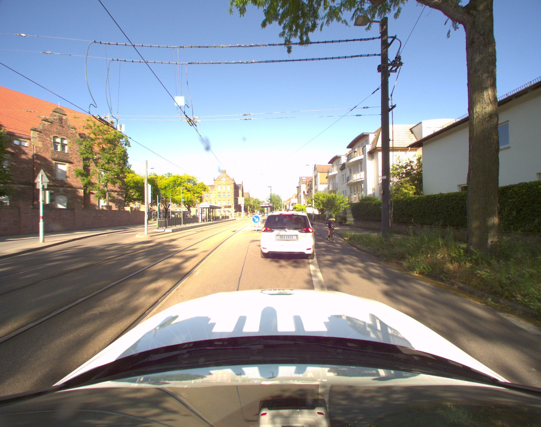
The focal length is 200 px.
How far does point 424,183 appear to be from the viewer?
1681 cm

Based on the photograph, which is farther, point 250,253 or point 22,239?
point 22,239

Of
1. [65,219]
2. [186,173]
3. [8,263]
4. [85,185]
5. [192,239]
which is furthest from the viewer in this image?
[186,173]

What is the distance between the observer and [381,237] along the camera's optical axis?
24.8 ft

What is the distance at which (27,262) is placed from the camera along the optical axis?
23.1 ft

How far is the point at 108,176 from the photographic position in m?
31.3

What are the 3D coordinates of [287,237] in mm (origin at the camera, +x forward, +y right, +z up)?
(6480, 424, -793)

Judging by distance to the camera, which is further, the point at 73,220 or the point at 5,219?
the point at 73,220

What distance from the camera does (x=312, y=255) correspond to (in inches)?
256

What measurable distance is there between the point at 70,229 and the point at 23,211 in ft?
14.9

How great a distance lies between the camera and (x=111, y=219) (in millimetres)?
25574

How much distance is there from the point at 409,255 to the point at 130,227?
29446mm

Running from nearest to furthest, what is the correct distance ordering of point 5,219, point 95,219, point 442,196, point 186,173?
1. point 442,196
2. point 5,219
3. point 95,219
4. point 186,173

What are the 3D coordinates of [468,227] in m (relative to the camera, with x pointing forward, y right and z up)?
(4.73, 4.54, -0.35)

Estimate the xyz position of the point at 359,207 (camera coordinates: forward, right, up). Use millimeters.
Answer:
(17549, 7358, 429)

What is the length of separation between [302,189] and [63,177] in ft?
181

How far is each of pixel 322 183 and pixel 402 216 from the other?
3820 centimetres

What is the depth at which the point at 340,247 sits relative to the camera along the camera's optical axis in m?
9.35

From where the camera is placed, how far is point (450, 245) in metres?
4.87

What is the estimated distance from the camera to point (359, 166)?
26703 millimetres

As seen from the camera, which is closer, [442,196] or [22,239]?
[442,196]

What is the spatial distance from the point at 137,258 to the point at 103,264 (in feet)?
3.25

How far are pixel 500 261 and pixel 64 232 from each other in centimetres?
2726
